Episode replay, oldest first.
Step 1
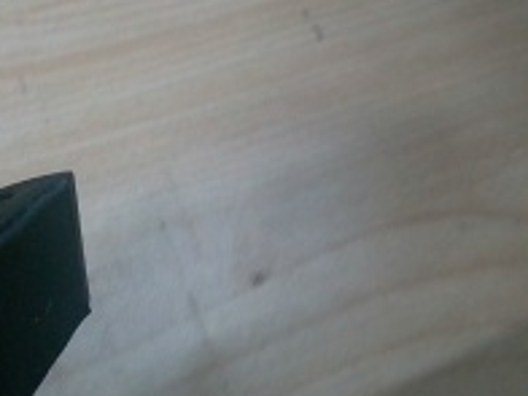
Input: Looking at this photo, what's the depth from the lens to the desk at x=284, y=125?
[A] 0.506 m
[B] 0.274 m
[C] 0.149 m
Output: [C]
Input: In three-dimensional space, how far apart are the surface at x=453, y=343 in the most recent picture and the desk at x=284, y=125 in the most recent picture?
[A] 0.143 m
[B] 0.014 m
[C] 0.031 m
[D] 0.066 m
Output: [D]
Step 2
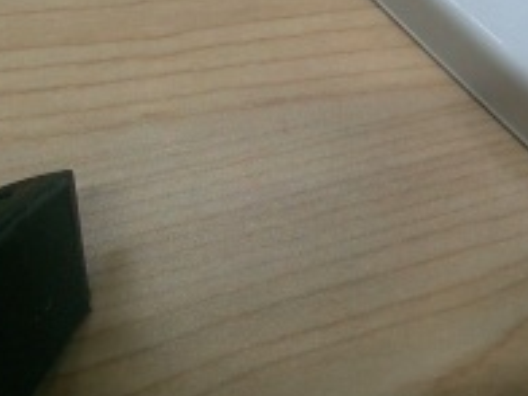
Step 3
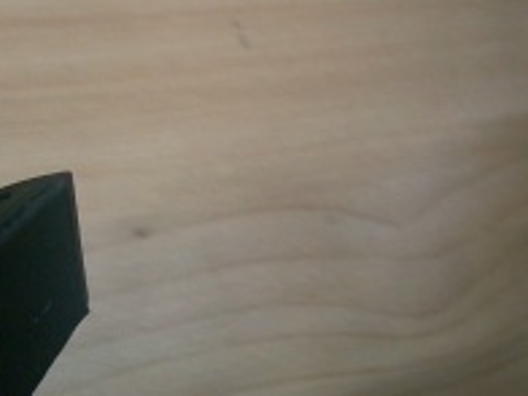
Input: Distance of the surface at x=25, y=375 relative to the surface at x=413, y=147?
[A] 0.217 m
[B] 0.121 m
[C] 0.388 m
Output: [B]
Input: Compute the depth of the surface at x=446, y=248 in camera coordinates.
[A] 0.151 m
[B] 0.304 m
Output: [A]
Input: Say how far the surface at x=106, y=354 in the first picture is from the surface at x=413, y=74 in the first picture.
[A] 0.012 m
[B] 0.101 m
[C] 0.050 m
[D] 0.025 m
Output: [B]
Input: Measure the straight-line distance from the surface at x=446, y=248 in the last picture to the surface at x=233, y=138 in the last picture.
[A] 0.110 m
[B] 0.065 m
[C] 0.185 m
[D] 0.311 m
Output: [B]
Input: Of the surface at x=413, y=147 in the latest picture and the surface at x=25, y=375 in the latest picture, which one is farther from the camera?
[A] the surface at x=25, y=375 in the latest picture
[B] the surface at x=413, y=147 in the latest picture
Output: [B]
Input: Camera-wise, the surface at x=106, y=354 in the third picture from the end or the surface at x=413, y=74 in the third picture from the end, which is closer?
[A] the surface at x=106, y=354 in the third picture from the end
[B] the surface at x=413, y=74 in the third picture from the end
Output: [A]
